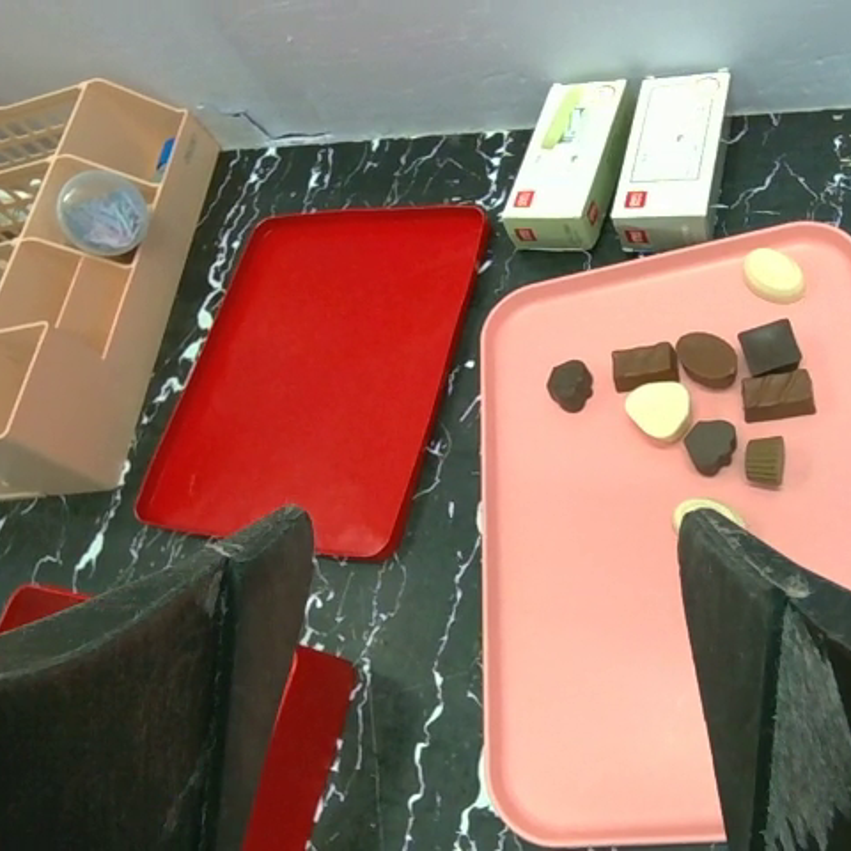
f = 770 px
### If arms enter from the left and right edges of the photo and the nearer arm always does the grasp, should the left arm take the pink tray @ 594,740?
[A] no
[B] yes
A

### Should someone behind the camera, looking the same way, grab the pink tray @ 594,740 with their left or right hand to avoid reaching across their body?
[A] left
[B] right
B

